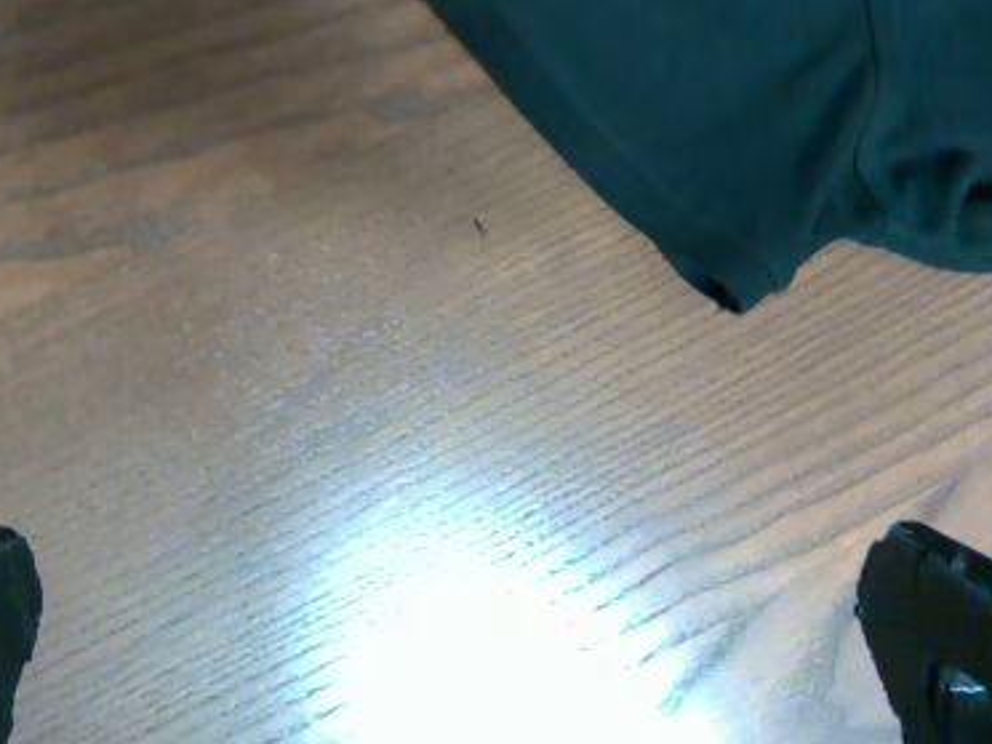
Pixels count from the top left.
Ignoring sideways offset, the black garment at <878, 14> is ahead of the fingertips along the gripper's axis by 23.0cm.
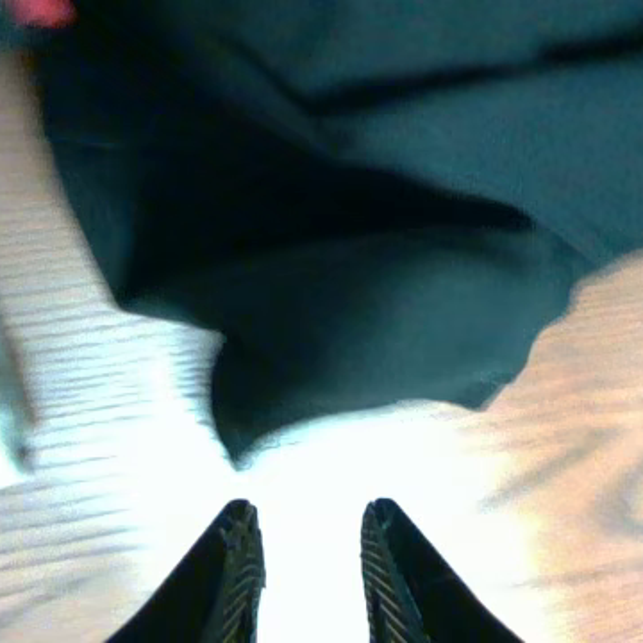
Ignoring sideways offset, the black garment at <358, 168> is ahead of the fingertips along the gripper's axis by 12.8cm.
